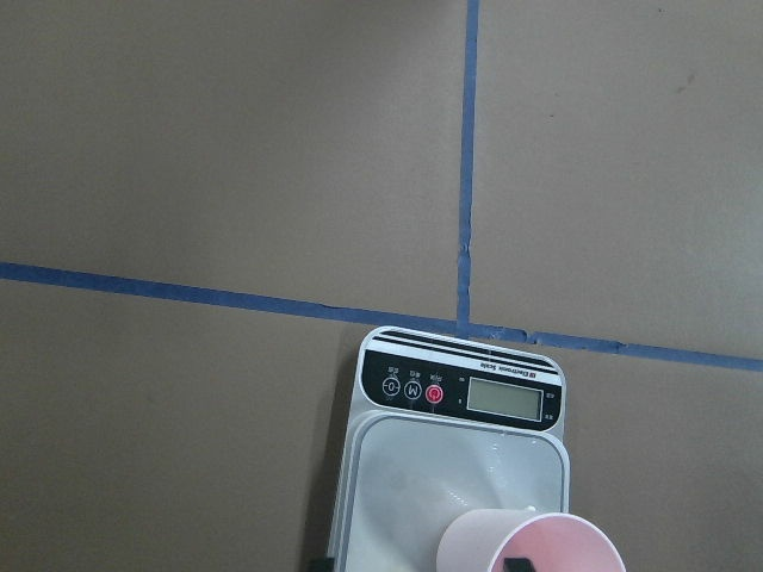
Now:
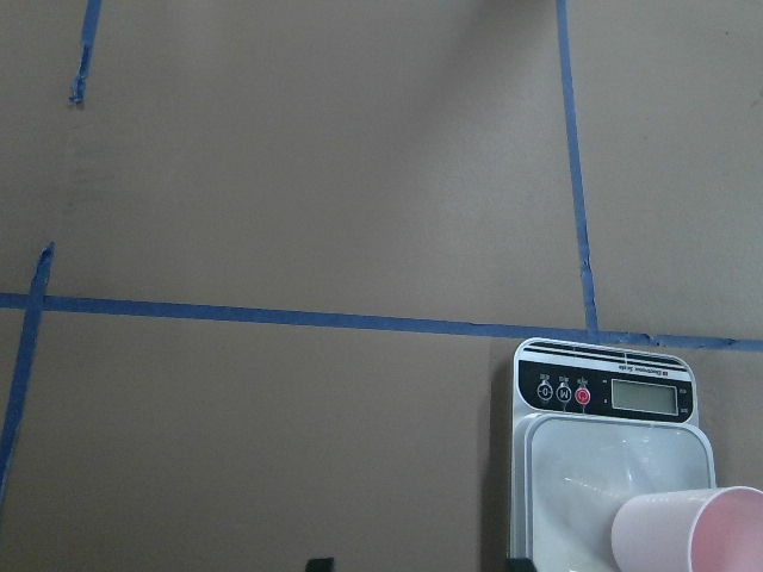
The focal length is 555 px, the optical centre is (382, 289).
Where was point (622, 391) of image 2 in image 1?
[481, 391]
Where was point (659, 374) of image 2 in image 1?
[526, 376]
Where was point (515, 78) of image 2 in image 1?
[412, 36]
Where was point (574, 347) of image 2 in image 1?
[431, 339]
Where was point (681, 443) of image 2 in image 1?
[535, 454]
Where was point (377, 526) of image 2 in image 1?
[180, 523]
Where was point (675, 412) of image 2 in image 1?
[538, 418]
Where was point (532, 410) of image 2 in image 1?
[373, 406]
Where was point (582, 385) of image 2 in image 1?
[435, 382]
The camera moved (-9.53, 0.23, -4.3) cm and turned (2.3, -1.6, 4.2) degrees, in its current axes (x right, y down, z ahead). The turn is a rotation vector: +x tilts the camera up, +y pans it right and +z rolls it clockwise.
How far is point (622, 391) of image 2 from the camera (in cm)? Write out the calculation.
Match in image 1: (481, 391)
Lens distortion: small
With the camera's turn undone = (481, 391) rotated by (-2.3, 1.6, -4.2) degrees = (506, 407)
Disparity in x = 506 − 622 = -116 px
Pixels from centre = 506 − 382 = 124 px
Depth = (focal length × move right − pixels from centre × move ahead) / disparity = (555 × (-9.53) − 124 × (-4.3)) / (-116) = (-5289.15 − (-533.2)) / (-116) = -4755.95 / (-116) = 41.0 cm
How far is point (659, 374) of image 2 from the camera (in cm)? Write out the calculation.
Match in image 1: (526, 376)
Lens distortion: small
With the camera's turn undone = (526, 376) rotated by (-2.3, 1.6, -4.2) degrees = (551, 388)
Disparity in x = 551 − 659 = -108 px
Pixels from centre = 551 − 382 = 169 px
Depth = (focal length × move right − pixels from centre × move ahead) / disparity = (555 × (-9.53) − 169 × (-4.3)) / (-108) = (-5289.15 − (-726.7)) / (-108) = -4562.45 / (-108) = 42.2 cm
